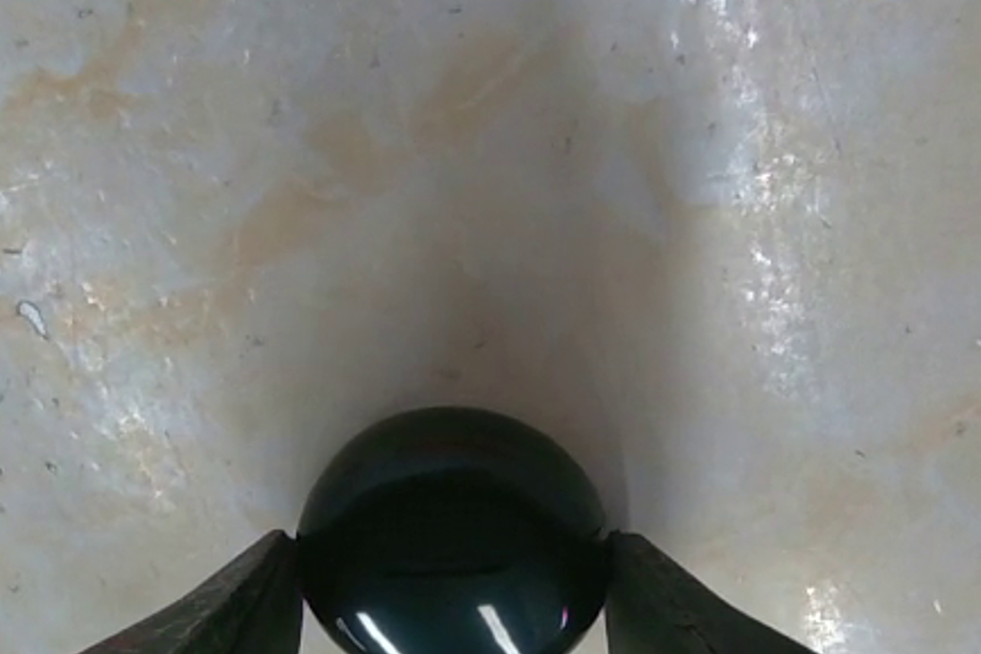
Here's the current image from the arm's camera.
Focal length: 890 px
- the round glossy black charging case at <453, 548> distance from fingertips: 15 millimetres.
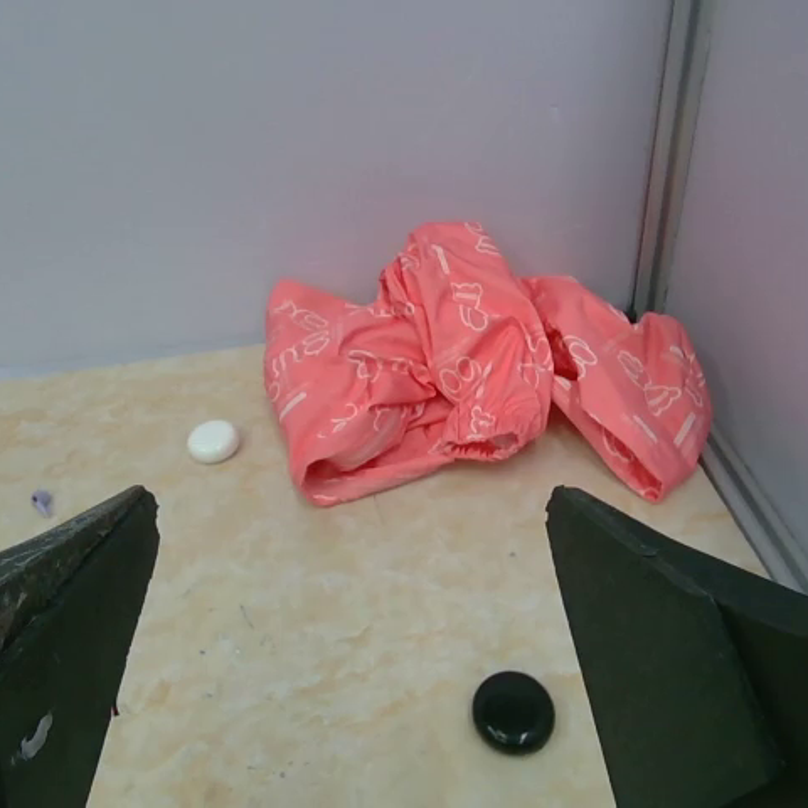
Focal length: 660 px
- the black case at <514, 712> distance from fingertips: 302 millimetres.
